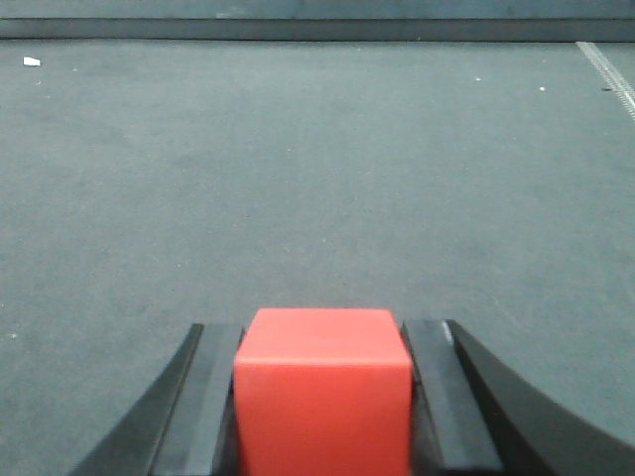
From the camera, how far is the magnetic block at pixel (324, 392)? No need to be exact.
9cm from the camera.
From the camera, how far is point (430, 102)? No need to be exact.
71cm from the camera.
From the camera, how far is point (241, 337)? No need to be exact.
10cm from the camera.
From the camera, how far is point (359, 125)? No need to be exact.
67cm from the camera.
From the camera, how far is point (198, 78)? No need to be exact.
83cm from the camera.
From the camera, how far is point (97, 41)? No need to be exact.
101cm from the camera.
